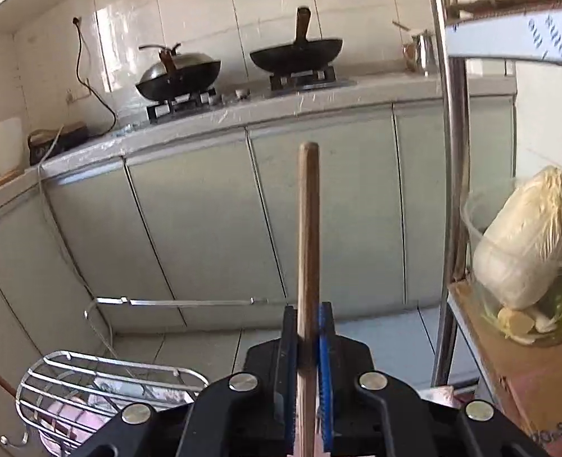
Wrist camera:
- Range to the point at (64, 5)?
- 121.6 cm
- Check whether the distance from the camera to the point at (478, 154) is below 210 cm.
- yep
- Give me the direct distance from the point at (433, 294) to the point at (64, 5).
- 210.8 cm
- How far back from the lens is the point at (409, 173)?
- 91.5 cm
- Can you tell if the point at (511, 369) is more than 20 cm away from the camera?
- yep
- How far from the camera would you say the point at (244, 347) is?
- 118.1 cm
